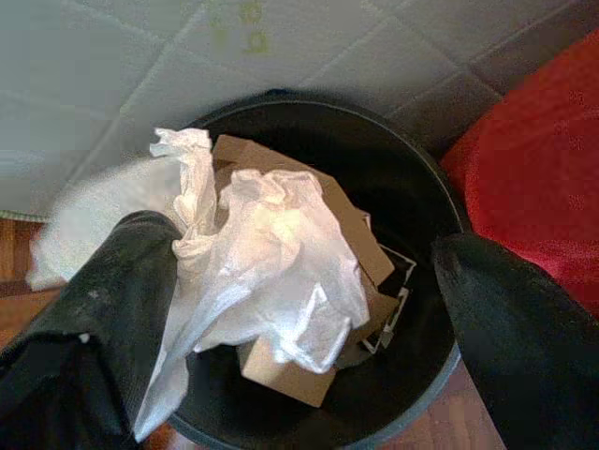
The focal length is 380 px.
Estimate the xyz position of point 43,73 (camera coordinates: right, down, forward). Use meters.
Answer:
(-0.172, -0.103, 0.258)

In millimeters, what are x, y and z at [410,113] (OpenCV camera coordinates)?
(125, -116, 397)

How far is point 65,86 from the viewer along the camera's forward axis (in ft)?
0.901

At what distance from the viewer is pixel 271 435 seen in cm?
30.0

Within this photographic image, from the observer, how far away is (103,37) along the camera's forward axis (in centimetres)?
23.6

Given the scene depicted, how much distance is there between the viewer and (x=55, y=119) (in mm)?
312

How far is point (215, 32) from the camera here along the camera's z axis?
246 millimetres

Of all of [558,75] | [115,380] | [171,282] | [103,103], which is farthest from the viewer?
[103,103]

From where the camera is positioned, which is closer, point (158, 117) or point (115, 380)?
point (115, 380)

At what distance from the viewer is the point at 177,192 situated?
0.107 metres

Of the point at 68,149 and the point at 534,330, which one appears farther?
the point at 68,149

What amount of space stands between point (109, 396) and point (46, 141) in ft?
1.171

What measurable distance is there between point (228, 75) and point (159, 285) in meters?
0.248

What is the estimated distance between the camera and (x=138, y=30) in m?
0.234

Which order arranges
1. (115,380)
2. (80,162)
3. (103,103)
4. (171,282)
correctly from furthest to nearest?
(80,162), (103,103), (171,282), (115,380)

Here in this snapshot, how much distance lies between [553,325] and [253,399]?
332 mm

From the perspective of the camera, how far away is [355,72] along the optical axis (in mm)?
315

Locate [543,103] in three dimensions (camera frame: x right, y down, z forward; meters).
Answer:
(0.161, -0.076, 0.236)

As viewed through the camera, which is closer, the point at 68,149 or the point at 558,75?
the point at 558,75

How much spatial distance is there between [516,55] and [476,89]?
0.047 meters

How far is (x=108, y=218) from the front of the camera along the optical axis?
0.369 ft

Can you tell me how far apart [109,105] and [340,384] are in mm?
322

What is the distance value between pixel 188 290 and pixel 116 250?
0.087 ft
